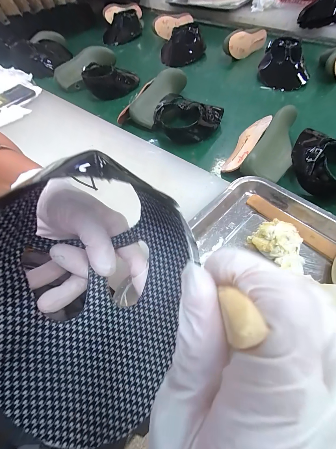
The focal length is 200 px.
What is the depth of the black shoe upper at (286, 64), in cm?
58.9
